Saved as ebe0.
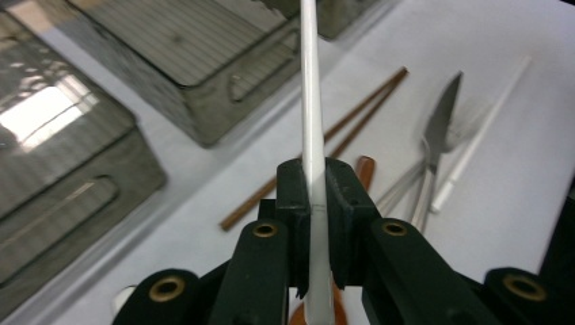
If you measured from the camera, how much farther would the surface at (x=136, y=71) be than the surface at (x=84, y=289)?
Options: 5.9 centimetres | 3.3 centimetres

3.3 centimetres

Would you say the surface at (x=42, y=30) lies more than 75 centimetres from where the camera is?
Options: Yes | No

No

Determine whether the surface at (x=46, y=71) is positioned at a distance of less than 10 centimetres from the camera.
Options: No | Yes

No

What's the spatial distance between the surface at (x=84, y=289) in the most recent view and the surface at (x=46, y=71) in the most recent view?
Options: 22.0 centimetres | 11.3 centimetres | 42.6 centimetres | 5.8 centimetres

22.0 centimetres

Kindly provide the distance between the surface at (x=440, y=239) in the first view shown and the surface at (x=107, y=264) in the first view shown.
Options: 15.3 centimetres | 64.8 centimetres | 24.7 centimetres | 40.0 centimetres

24.7 centimetres

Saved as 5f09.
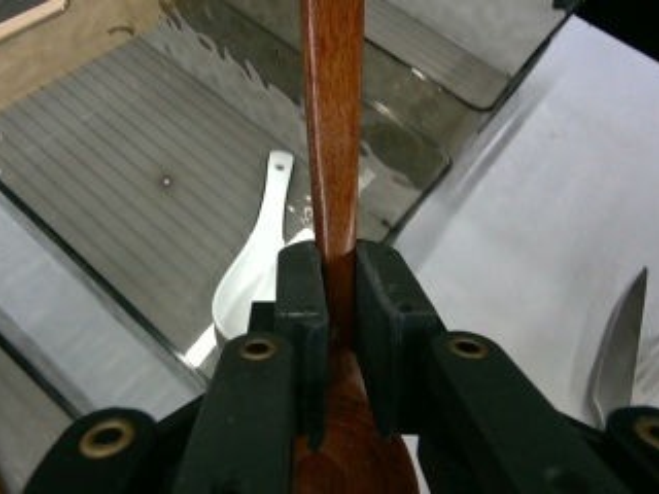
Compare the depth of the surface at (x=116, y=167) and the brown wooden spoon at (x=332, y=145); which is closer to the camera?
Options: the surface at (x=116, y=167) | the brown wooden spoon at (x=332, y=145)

the brown wooden spoon at (x=332, y=145)

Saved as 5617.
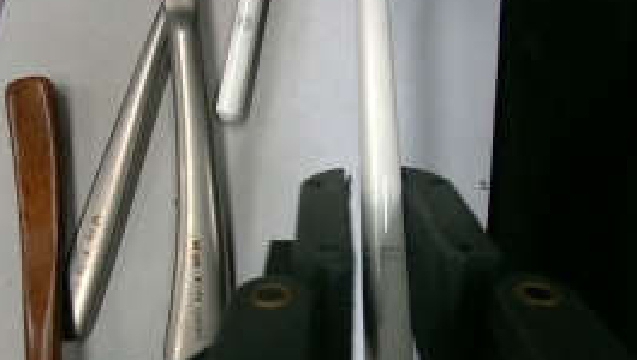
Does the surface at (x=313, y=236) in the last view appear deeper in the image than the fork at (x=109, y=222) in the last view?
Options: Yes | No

No

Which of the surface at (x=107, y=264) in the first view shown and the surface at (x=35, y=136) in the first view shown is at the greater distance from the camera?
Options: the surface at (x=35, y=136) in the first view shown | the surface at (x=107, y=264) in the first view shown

the surface at (x=35, y=136) in the first view shown

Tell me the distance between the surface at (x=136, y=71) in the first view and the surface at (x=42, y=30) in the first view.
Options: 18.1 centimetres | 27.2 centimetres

18.1 centimetres

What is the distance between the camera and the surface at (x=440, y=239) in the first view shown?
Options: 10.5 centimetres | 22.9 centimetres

22.9 centimetres

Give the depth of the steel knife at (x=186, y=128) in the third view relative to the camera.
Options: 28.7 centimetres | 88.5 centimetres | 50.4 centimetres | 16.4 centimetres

16.4 centimetres

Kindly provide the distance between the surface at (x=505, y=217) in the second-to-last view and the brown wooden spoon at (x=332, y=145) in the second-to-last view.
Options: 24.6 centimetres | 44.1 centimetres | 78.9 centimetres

24.6 centimetres

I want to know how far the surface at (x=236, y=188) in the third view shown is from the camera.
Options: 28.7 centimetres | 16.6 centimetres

16.6 centimetres

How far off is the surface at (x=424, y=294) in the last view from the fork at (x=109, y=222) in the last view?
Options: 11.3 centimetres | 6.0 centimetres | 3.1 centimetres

11.3 centimetres

